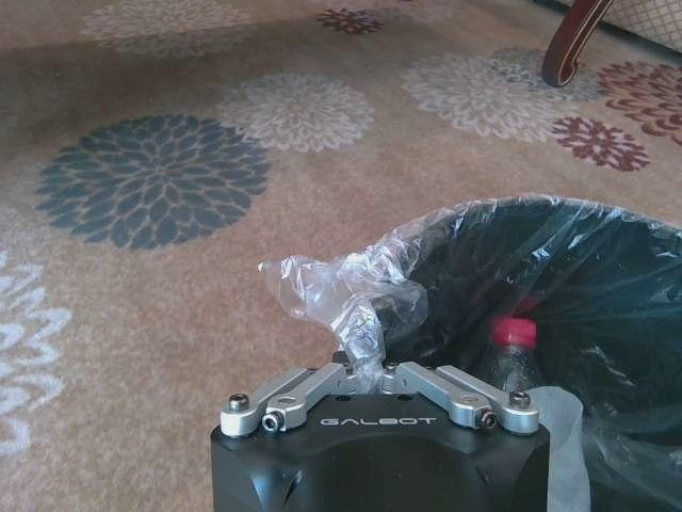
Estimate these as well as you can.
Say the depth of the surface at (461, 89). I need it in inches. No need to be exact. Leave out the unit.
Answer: 42
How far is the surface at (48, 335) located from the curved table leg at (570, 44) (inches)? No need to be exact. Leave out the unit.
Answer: 48
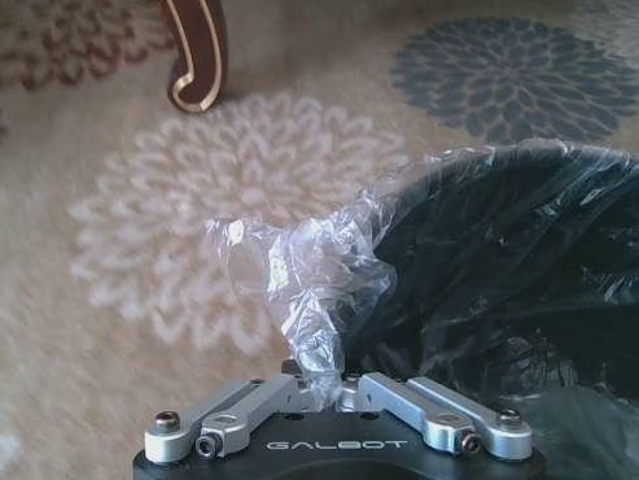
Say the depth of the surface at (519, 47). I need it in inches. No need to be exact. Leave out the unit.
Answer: 35
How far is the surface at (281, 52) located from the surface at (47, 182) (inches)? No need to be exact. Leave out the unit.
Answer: 17
